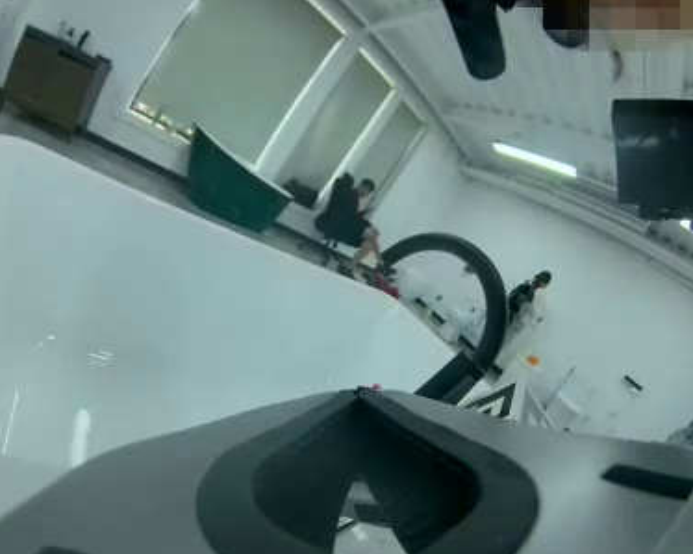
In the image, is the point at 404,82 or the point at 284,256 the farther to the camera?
the point at 404,82

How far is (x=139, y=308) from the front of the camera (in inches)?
27.24

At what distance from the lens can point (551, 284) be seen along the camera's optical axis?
3461mm

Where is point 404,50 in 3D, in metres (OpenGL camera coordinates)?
(0.740, 2.823, -2.810)

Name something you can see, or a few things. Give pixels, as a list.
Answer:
- white tub (25, 314)

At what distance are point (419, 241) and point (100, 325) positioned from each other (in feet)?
2.789

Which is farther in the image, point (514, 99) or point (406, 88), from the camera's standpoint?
point (406, 88)

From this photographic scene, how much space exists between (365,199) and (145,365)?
11.946 ft

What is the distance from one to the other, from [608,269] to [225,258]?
445.8 cm

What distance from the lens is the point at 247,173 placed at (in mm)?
2464

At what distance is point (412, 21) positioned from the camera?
2.109m

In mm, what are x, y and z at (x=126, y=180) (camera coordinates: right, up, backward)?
(-1929, 802, -1981)

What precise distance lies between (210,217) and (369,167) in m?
2.380

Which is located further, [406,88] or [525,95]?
[406,88]

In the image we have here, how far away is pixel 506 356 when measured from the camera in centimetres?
365.3

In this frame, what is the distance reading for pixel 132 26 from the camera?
169.3cm

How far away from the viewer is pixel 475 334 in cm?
402.7

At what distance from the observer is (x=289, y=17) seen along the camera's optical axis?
238.7cm
